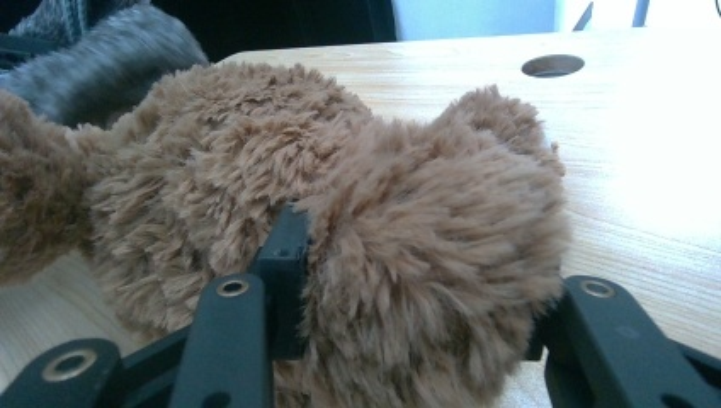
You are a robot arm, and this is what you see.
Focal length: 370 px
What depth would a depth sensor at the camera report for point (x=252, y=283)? 2.8 inches
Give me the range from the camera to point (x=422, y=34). 71.6 inches
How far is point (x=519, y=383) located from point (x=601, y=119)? 7.9 inches
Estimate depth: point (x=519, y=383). 5.0 inches
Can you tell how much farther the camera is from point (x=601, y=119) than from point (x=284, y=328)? 6.8 inches
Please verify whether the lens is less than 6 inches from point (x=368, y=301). Yes
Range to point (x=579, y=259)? 6.6 inches
